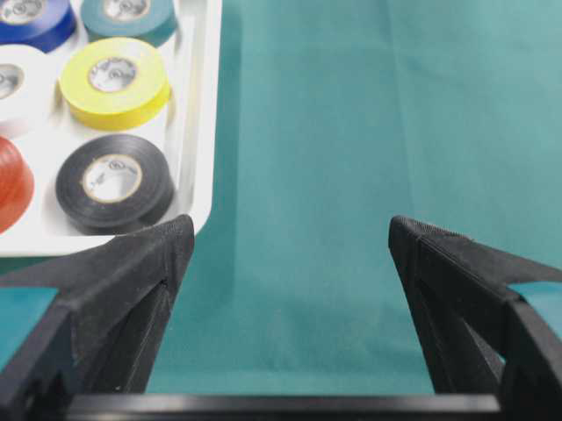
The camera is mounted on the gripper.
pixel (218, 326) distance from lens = 32.0 cm
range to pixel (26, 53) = 40.8 cm
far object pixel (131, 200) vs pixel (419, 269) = pixel (131, 200)
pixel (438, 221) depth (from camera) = 35.9 cm
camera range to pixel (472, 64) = 43.5 cm
